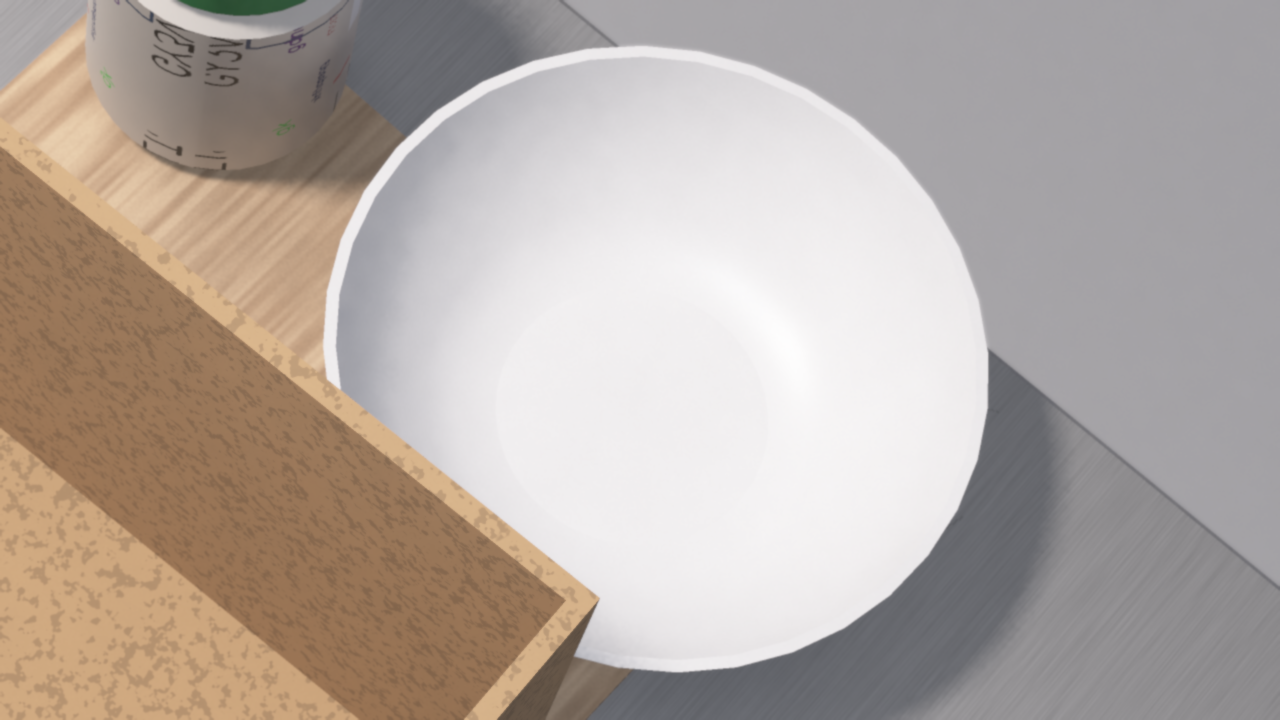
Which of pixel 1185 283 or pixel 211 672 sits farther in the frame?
pixel 1185 283

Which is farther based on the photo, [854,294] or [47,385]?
[854,294]

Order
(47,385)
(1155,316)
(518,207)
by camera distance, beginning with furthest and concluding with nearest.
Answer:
(1155,316), (518,207), (47,385)

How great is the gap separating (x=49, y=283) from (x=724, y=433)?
206mm

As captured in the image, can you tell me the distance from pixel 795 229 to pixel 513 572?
22.1 centimetres

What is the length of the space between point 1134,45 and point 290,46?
123.3cm

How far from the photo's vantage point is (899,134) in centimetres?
214.7

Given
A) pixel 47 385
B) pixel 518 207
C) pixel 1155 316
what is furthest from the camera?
pixel 1155 316

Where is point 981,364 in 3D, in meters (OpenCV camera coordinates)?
(0.085, 0.001, 1.031)

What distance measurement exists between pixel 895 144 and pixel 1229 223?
7.07 inches

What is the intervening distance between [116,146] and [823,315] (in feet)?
0.616

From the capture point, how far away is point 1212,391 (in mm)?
2120

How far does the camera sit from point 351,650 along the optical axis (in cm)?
98.6

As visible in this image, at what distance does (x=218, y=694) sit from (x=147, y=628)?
24mm

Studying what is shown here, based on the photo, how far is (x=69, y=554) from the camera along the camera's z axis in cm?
102.8

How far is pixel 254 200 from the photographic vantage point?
42.18 inches

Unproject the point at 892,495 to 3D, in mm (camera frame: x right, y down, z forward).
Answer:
(63, 34, 1038)

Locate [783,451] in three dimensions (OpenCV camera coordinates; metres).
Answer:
(0.037, 0.023, 1.063)

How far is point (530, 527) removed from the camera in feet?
3.426

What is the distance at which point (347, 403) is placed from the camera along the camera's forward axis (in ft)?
2.870

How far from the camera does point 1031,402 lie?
3.564 feet

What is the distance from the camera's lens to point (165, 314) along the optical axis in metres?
0.896
